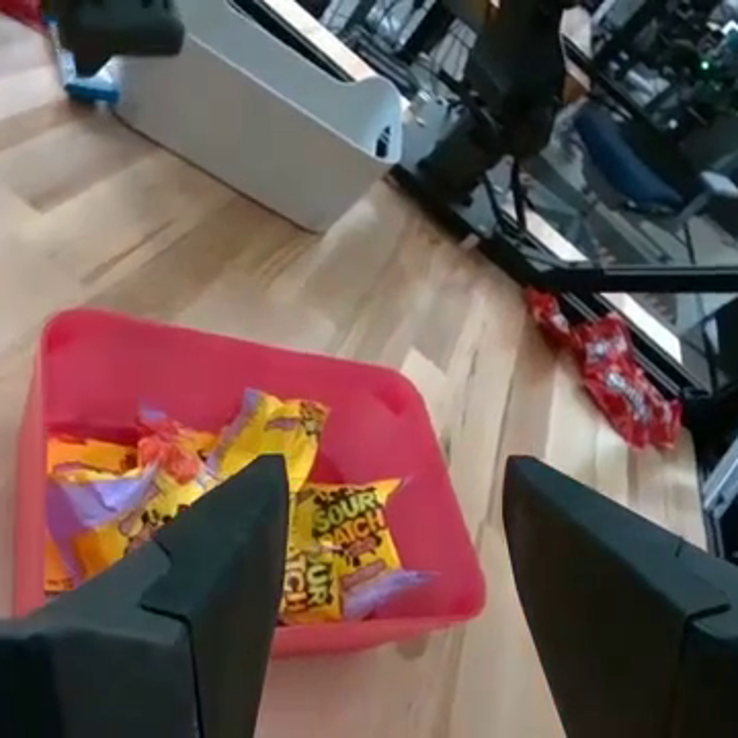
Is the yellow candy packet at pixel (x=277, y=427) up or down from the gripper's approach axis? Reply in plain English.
Shift down.

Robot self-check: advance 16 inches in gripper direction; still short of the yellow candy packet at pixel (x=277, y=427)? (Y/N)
N

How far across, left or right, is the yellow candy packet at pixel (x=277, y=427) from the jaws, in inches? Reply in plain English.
It comes to 1.6 inches to the left.

